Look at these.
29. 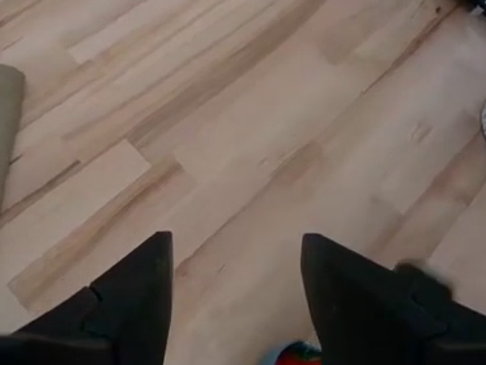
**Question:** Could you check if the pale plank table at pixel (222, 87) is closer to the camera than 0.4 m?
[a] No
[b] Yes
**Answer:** [a] No

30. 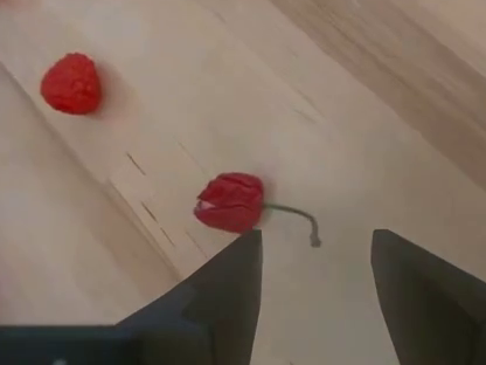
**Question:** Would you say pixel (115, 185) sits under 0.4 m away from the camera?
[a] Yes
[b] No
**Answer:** [a] Yes

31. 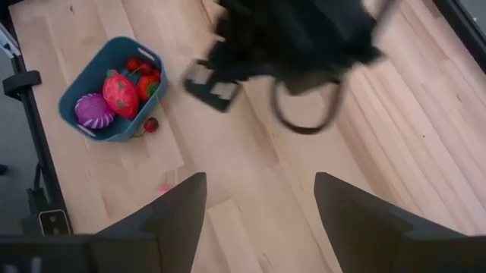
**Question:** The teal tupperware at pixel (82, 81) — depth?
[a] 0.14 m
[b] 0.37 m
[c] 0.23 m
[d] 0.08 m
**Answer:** [b] 0.37 m

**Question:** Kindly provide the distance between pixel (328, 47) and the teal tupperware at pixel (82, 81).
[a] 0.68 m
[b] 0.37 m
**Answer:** [b] 0.37 m

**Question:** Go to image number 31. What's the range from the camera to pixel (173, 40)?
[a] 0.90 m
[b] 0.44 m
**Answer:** [b] 0.44 m

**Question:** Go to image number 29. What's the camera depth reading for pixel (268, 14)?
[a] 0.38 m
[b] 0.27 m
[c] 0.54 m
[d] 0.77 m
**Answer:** [c] 0.54 m

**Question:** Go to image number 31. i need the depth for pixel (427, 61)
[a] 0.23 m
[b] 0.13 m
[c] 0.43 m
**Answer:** [c] 0.43 m

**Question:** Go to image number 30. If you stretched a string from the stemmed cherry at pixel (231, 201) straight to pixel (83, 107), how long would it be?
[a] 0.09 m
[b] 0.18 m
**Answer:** [a] 0.09 m

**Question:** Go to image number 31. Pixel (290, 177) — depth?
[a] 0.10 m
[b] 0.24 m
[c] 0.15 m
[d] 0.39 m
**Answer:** [d] 0.39 m

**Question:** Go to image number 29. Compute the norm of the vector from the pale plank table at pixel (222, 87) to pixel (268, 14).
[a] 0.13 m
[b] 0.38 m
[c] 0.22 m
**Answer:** [a] 0.13 m

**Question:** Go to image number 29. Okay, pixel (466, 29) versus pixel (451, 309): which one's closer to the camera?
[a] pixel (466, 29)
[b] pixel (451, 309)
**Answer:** [b] pixel (451, 309)

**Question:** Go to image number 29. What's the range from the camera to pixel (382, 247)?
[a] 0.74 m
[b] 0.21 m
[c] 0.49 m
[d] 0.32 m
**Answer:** [c] 0.49 m

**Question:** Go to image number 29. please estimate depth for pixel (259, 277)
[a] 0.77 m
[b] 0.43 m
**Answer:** [b] 0.43 m

